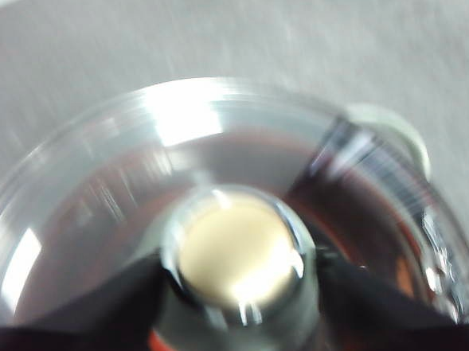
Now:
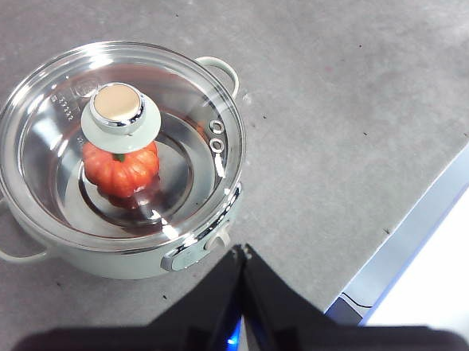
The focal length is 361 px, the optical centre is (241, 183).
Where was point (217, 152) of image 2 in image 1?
hidden
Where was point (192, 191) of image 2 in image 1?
hidden
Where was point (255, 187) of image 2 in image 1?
hidden
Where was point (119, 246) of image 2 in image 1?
out of view
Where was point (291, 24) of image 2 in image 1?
[434, 50]
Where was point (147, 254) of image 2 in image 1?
out of view
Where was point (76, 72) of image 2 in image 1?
[137, 147]
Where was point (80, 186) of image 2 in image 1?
hidden
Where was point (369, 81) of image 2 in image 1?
out of view
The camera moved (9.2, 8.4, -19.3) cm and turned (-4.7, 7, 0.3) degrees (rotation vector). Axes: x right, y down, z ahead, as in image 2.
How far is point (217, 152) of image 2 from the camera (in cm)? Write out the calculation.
In image 1: hidden, so can't triangulate
Depth: about 39.3 cm
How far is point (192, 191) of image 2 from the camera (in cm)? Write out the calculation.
In image 1: hidden, so can't triangulate
Depth: about 46.8 cm
